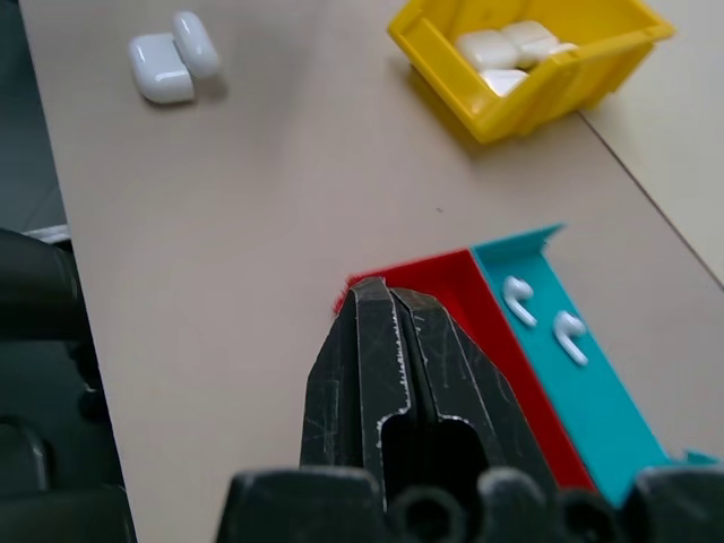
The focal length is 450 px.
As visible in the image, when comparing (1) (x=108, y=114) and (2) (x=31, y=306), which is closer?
(1) (x=108, y=114)

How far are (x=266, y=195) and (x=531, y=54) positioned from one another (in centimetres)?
25.2

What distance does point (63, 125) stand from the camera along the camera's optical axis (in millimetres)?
262

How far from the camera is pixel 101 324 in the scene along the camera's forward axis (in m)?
0.212

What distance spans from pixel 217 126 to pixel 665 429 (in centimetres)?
31.8

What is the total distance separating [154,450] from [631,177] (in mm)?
371

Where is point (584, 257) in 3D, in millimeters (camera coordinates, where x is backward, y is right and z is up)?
(-291, 149, 8)

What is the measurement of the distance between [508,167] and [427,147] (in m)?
0.062

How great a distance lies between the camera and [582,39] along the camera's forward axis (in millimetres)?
363

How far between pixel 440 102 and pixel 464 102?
0.046m

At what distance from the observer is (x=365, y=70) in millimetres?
341

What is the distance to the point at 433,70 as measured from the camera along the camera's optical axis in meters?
0.310

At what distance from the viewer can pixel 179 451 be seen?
0.634 feet

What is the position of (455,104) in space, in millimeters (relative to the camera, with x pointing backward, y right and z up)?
(-300, 66, 112)

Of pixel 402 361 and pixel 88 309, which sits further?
pixel 88 309

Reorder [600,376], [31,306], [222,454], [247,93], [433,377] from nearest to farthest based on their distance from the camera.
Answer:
1. [433,377]
2. [222,454]
3. [600,376]
4. [247,93]
5. [31,306]

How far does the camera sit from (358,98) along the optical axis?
32.4cm

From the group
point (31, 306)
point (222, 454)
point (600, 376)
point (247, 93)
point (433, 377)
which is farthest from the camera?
point (31, 306)

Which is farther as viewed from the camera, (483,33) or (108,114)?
(483,33)

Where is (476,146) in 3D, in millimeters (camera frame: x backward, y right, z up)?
(-326, 88, 91)

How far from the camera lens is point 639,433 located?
0.774ft

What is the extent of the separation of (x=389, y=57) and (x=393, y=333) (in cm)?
33.8

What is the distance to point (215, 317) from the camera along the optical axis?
225 millimetres
